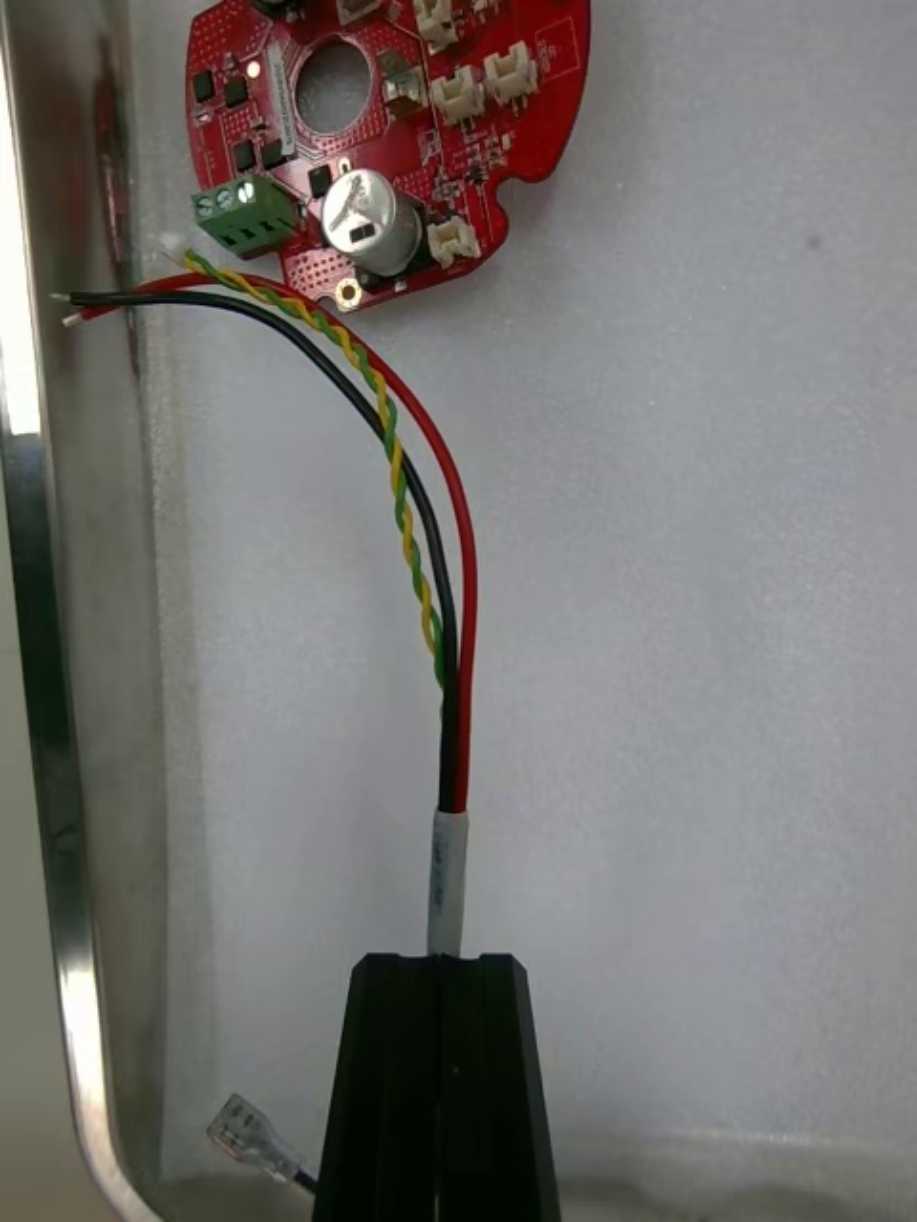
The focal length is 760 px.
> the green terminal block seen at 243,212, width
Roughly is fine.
2cm
